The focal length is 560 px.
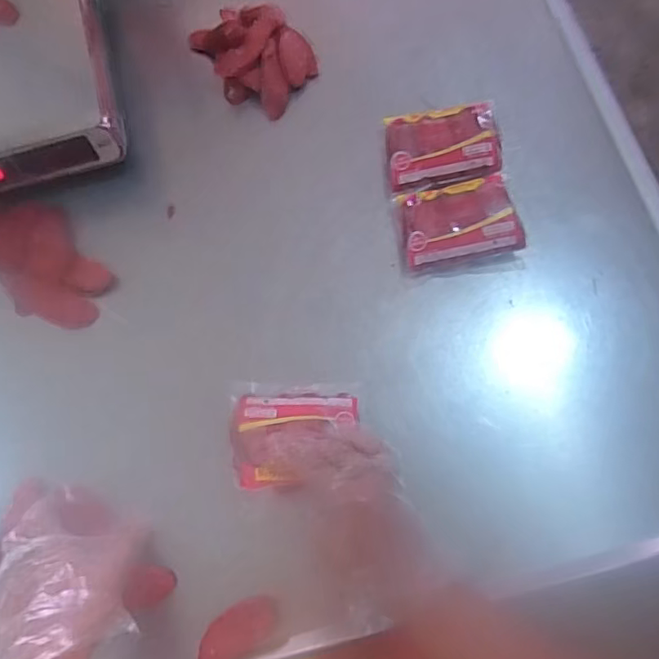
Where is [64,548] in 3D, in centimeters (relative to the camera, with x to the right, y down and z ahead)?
(-25.9, 21.4, 55.0)

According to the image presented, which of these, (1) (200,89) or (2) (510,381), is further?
(1) (200,89)

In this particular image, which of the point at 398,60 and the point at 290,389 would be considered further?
the point at 398,60

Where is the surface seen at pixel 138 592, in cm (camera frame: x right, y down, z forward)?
(-19.0, 26.2, 55.8)

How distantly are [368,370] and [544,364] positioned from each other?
0.644 ft

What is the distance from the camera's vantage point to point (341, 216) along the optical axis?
27.30 inches

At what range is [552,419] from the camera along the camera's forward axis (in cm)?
61.6

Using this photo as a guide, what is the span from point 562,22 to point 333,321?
0.496 metres

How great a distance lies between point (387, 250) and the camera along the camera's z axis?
0.667 meters

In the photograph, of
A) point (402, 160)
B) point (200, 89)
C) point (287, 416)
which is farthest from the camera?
point (200, 89)

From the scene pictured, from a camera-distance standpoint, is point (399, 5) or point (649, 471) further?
point (399, 5)

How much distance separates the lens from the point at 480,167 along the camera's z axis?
654mm

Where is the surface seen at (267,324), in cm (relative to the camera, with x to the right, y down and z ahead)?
(-7.6, -0.6, 69.0)

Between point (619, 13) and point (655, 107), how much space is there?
0.298 m

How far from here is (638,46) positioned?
1646 mm

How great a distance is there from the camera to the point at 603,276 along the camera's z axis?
63.9 cm

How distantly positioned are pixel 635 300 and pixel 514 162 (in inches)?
8.57

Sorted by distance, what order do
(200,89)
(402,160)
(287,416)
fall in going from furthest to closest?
(200,89), (402,160), (287,416)

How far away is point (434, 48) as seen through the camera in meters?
0.734

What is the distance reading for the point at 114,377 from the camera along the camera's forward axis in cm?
66.2

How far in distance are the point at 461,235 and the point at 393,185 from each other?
0.108 meters

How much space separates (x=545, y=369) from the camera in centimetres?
62.4

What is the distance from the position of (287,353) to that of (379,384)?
0.122 metres
